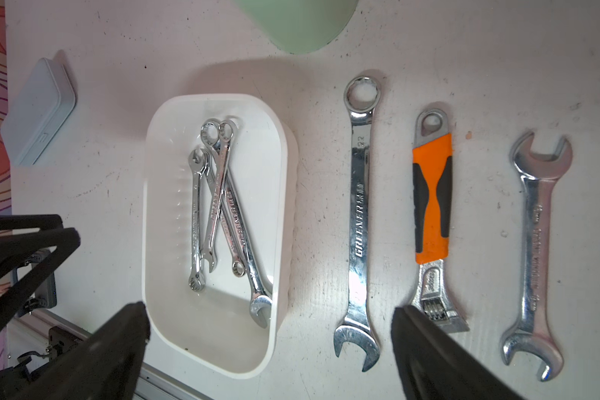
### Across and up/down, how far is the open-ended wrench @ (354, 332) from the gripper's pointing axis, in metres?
0.074 metres right / 0.152 metres down

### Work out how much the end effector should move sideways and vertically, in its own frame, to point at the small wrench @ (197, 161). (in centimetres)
10.4 centimetres left / 4.4 centimetres down

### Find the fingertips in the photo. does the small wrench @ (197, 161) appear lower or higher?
higher

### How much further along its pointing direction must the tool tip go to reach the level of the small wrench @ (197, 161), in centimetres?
roughly 23.5 centimetres

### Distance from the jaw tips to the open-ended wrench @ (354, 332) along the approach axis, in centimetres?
roughly 9.7 centimetres

